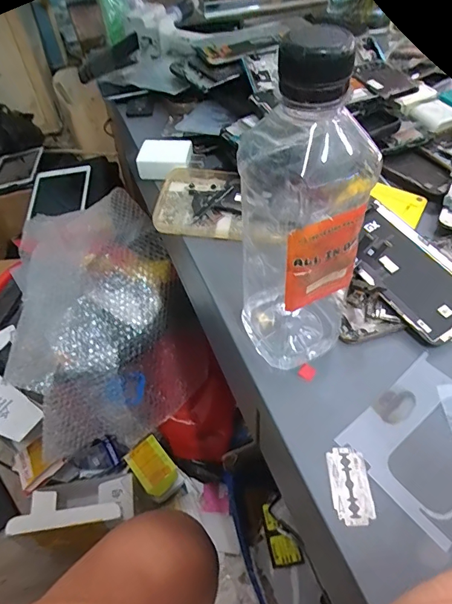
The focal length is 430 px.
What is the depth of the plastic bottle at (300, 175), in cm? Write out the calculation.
Endpoints: (304, 26), (315, 359)
True size: about 18.3 cm
Apparent size = sqrt((315 - 304)^2 + (359 - 26)^2) = 333 px
Distance from the camera = focal length * true size / apparent size = 430 * 18.3 / 333 = 23.6 cm
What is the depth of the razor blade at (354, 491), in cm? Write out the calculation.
Endpoints: (341, 446), (358, 526)
True size: about 4.7 cm
Apparent size = sqrt((358 - 341)^2 + (526 - 446)^2) = 82 px
Distance from the camera = focal length * true size / apparent size = 430 * 4.7 / 82 = 24.6 cm
